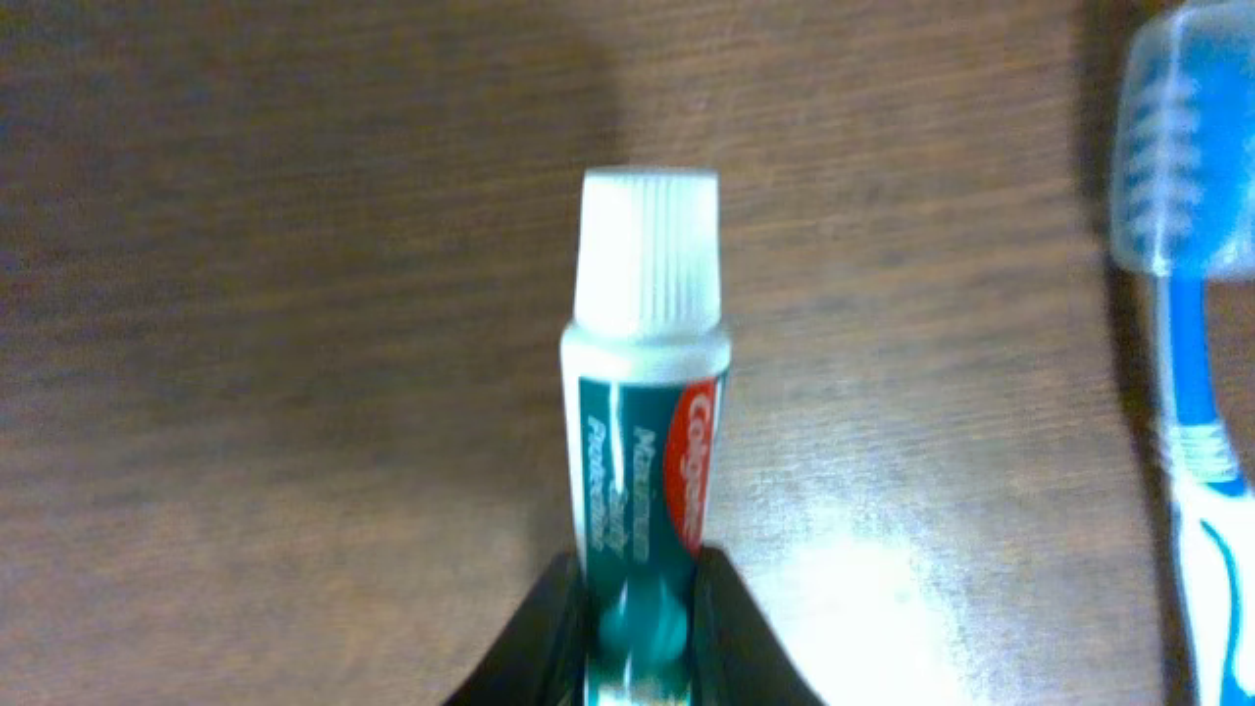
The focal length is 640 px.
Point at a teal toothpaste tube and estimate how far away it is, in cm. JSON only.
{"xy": [648, 346], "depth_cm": 7.3}
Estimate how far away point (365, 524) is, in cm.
10.9
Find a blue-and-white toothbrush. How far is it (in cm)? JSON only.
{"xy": [1183, 179], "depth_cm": 8.9}
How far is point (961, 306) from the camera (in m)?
0.104
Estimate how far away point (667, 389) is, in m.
0.073
